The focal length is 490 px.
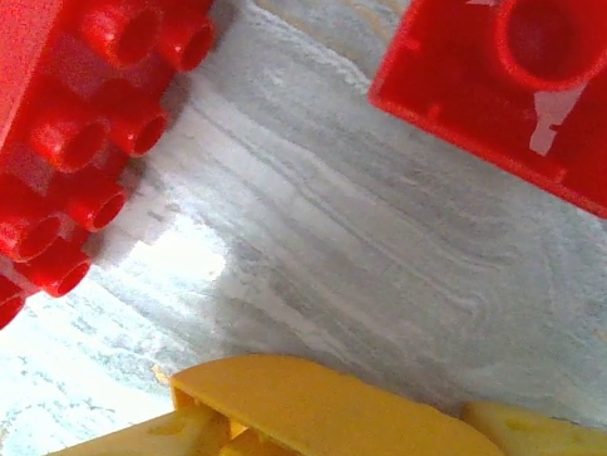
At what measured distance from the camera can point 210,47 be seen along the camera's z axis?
0.261 ft

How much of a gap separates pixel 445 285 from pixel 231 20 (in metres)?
0.057

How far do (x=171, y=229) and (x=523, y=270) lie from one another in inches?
2.52

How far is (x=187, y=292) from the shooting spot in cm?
9.7

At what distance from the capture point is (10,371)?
0.114 meters

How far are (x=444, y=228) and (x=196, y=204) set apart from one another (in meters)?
0.045

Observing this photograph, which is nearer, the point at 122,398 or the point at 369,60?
the point at 369,60

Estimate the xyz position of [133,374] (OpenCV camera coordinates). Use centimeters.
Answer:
(-3.6, 3.1, 10.6)

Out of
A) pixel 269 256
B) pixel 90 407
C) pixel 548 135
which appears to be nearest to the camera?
pixel 548 135

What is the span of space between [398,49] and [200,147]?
0.045m

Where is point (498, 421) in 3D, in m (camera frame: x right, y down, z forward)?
(0.032, 0.032, 0.077)

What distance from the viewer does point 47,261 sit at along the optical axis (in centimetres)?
8.7

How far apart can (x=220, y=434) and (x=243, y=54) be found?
65 mm

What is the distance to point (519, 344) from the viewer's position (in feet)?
0.274

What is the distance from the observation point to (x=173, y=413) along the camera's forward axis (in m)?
0.086

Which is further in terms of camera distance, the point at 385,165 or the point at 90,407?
the point at 90,407

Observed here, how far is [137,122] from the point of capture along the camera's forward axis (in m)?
0.076

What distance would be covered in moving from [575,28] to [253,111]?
5.0 cm

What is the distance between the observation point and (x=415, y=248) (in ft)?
0.275

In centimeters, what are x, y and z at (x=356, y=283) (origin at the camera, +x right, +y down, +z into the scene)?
(1.0, 1.0, 8.8)

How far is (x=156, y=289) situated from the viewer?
9.9 cm

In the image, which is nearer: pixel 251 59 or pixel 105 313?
pixel 251 59

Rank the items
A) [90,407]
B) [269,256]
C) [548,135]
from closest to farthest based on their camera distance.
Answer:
[548,135], [269,256], [90,407]
